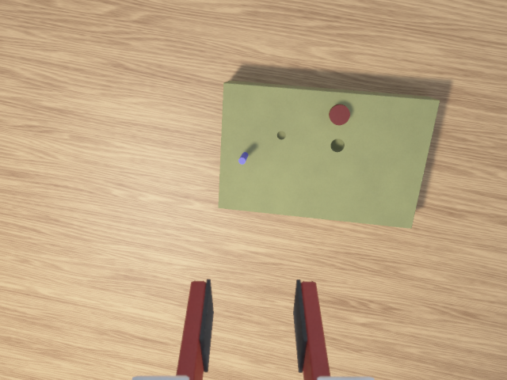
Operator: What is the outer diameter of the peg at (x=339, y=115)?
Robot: 1.8 cm
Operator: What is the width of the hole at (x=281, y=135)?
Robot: 0.8 cm
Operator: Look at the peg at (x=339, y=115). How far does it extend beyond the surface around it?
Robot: 0.7 cm
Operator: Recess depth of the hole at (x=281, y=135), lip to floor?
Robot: 0.4 cm
